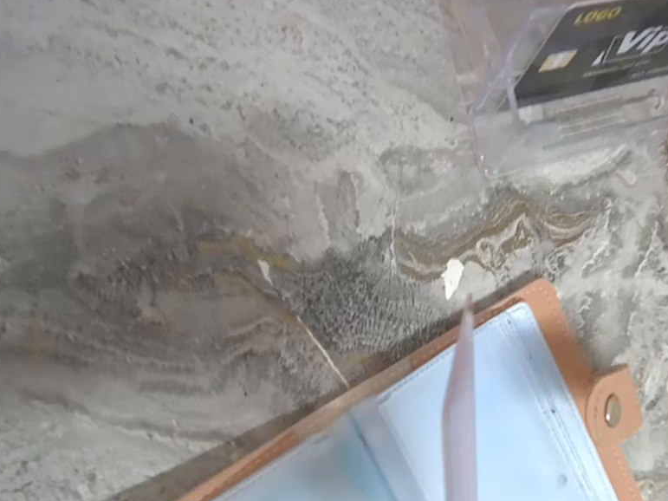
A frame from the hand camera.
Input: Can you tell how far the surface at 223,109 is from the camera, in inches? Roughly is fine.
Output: 8 in.
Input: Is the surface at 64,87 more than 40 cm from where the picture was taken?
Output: No.
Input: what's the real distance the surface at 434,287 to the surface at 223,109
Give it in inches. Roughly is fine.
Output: 3 in.
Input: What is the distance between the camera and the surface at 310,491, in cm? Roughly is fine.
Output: 17 cm.
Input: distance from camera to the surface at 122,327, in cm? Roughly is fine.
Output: 18 cm.
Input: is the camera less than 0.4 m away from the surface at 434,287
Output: Yes.
